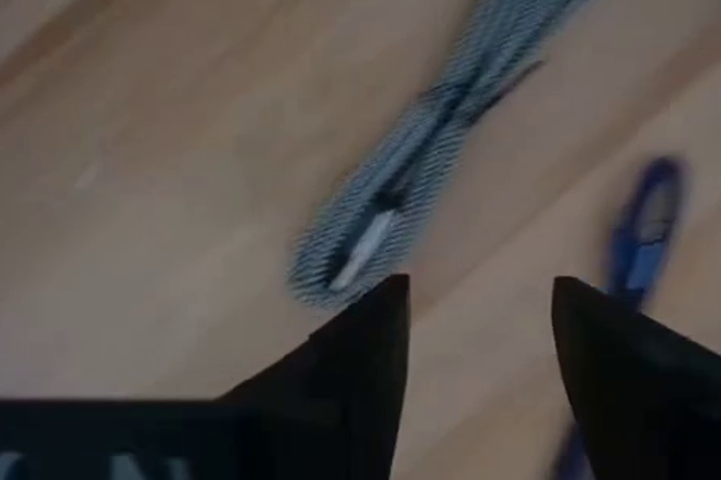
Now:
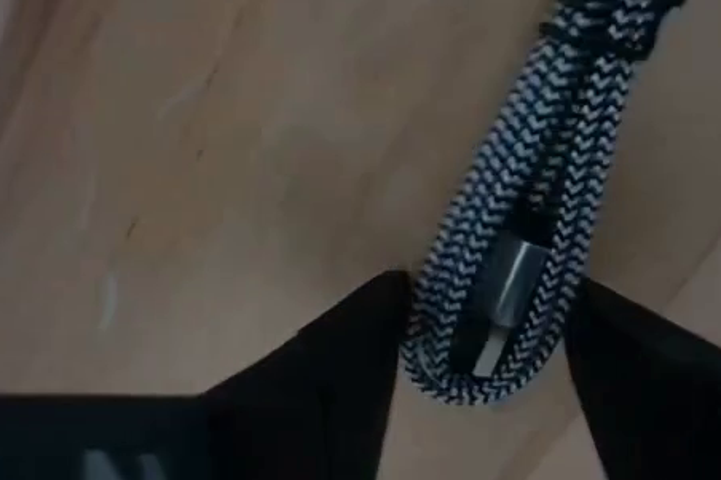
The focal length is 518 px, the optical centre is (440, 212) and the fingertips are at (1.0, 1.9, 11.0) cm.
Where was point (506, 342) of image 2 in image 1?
[358, 268]
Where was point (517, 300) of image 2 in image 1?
[372, 244]
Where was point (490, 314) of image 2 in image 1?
[352, 253]
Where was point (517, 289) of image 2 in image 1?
[373, 237]
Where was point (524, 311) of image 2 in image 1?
[375, 250]
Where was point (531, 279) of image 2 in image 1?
[384, 232]
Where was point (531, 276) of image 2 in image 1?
[384, 230]
